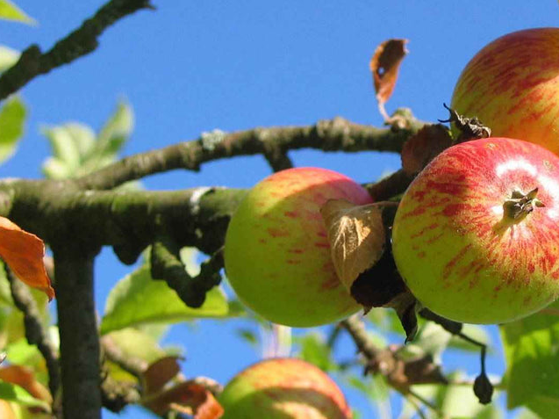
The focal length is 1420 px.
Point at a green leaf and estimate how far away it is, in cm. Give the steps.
Pixel: (154, 303)
Opposite edges: (106, 302), (228, 305)
Apparent span = √((228 − 106)² + (305 − 302)²) = 122 px
Real span ≈ 6.4 cm
Depth = focal length × real span ÷ apparent span = 1420 × 6.4 ÷ 122 = 74.5 cm
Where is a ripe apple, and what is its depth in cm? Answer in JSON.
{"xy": [490, 230], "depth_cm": 46.7}
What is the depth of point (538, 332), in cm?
68.0
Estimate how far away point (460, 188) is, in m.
0.469
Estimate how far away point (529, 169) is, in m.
0.477
